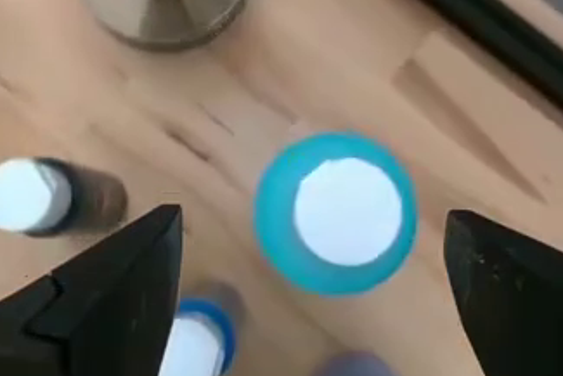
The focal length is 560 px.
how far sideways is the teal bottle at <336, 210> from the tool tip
0.8 centimeters to the right
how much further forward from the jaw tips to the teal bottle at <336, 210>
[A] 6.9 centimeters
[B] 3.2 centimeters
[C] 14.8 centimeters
[B] 3.2 centimeters
